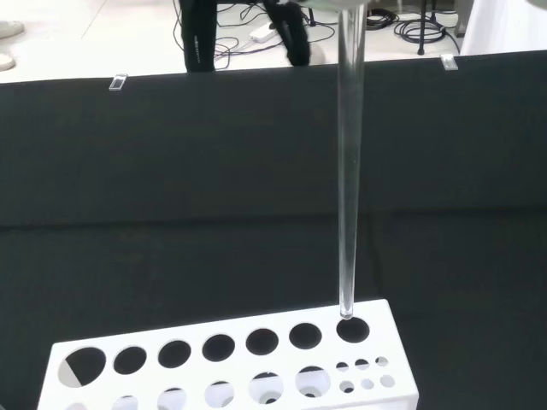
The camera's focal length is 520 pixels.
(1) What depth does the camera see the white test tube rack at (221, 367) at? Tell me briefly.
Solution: Looks like 33.8 cm.
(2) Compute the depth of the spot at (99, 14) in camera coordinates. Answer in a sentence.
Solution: The camera is 318.0 cm from the spot at (99, 14).
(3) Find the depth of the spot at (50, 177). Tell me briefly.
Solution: 64.1 cm, roughly.
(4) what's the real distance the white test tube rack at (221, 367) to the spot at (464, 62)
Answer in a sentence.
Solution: That's roughly 65.0 cm.
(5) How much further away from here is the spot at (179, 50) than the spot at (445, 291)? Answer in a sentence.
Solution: I'd say 226.6 cm.
